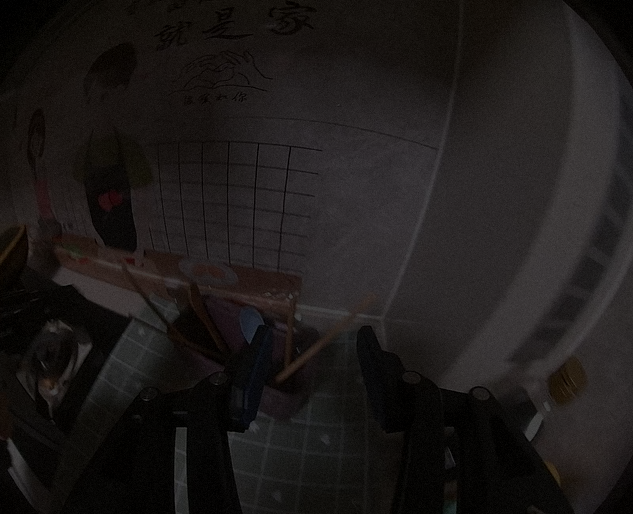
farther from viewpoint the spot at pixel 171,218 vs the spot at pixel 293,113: The spot at pixel 171,218
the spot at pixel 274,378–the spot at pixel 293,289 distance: 15.2 centimeters
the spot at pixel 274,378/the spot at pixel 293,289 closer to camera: The spot at pixel 274,378
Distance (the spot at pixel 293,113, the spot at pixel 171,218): 25.2 centimeters
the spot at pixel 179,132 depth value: 26.1 centimeters
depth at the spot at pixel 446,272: 22.4 centimeters
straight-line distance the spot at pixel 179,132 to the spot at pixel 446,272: 37.8 centimeters
